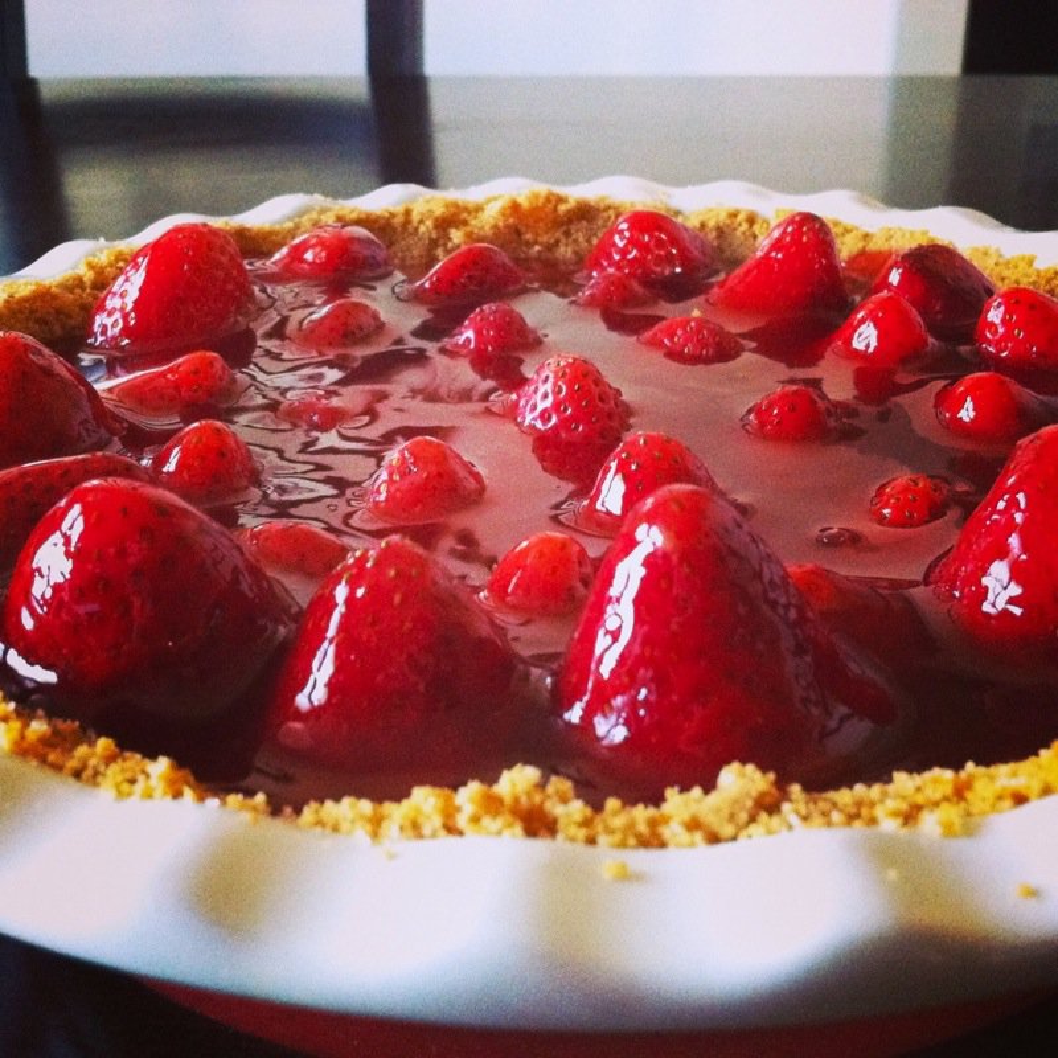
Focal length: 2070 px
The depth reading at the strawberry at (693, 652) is 9.7 inches.
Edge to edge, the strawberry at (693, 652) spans 1.4 inches.
